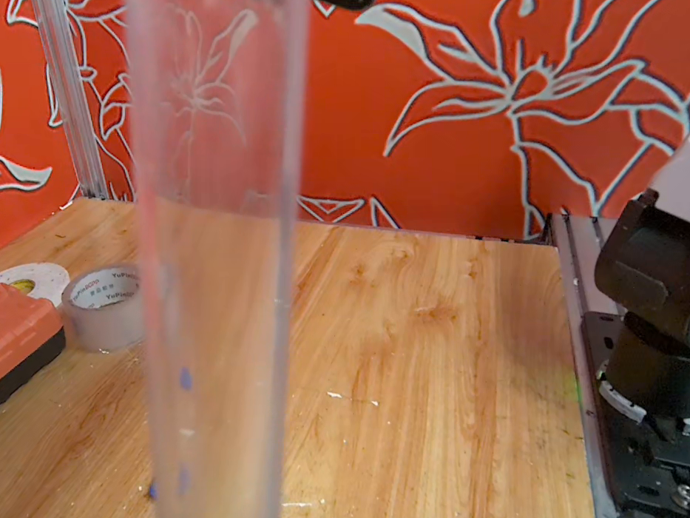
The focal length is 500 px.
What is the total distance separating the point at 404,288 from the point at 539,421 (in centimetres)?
19.3

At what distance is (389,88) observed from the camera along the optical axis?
2.271 ft

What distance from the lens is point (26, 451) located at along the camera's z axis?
35.6cm

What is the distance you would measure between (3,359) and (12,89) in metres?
0.478

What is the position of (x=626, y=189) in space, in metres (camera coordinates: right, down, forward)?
(0.325, -0.076, 0.704)

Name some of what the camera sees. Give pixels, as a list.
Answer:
- test tube (213, 158)

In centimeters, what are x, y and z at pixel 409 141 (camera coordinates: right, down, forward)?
(7.8, -14.8, 72.2)

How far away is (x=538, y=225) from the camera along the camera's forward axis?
743 millimetres

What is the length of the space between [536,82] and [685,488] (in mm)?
444

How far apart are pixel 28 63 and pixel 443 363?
0.718 metres

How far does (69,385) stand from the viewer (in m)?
0.418

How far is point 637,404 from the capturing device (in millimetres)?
415

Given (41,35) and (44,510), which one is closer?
(44,510)

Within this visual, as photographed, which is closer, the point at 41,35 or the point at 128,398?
the point at 128,398

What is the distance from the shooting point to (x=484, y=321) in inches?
20.73

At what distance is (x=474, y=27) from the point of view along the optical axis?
25.36 inches

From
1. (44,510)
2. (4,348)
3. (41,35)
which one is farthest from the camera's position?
(41,35)

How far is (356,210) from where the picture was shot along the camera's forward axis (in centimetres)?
78.3
